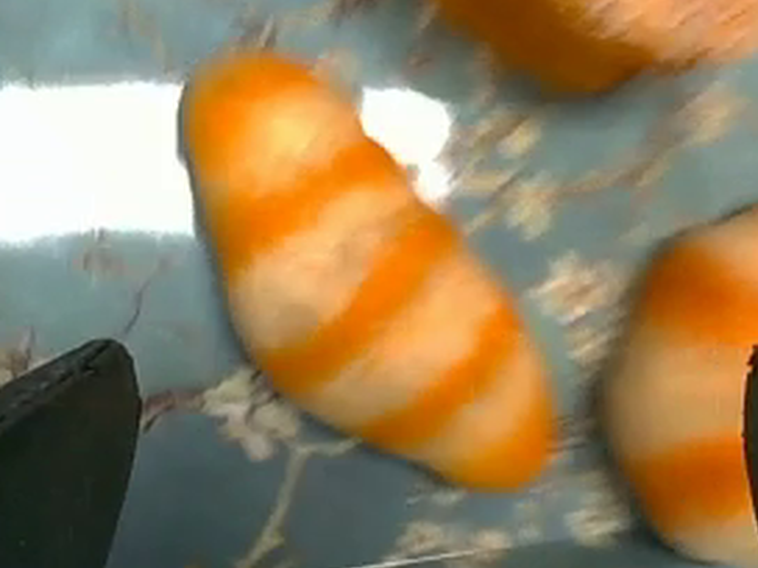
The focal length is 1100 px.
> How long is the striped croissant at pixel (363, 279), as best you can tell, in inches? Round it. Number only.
5
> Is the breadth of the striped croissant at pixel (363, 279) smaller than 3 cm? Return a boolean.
false
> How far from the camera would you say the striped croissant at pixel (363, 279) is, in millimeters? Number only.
255
